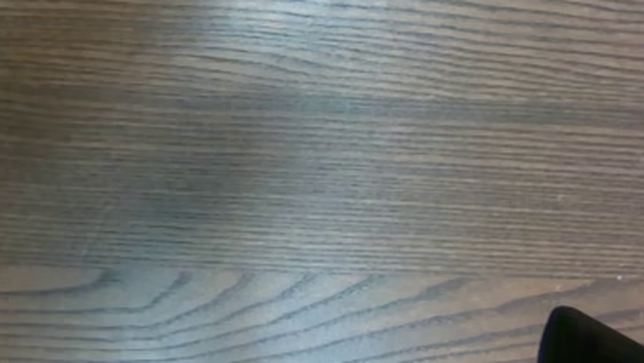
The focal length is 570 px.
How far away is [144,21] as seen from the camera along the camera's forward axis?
237 millimetres

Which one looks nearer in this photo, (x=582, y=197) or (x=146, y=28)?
(x=146, y=28)

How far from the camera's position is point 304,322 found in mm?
298

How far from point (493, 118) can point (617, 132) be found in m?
0.063

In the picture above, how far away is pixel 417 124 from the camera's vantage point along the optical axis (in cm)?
27.7

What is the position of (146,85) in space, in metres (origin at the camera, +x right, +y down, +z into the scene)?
(-0.080, -0.043, 0.246)

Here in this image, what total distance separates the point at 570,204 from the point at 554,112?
4.9cm

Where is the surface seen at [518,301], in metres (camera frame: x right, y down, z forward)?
(0.100, 0.062, 0.318)

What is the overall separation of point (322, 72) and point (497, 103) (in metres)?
0.086

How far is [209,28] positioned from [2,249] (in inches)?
5.76

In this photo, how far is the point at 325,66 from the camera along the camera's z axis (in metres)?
0.260

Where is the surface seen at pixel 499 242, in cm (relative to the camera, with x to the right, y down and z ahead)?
(8.8, 3.0, 30.5)

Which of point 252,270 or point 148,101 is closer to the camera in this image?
point 148,101

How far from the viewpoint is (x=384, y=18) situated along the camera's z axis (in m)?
0.258

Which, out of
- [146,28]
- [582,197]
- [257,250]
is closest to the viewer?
[146,28]

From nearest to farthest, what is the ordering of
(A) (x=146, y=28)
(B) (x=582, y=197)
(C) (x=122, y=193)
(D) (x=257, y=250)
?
(A) (x=146, y=28), (C) (x=122, y=193), (D) (x=257, y=250), (B) (x=582, y=197)

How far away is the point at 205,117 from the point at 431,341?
0.554ft

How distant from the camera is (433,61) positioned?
269 millimetres

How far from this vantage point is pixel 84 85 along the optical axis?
0.240 m

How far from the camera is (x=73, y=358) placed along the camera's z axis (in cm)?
28.1

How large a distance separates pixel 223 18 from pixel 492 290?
19.6 centimetres

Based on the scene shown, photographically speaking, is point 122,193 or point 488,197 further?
point 488,197

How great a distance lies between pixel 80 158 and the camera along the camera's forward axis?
25.0 cm
